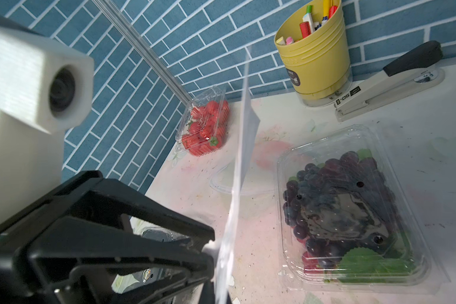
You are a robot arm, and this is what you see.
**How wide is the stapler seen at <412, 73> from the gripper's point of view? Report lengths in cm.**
~6.0 cm

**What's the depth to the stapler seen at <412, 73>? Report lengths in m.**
~0.324 m

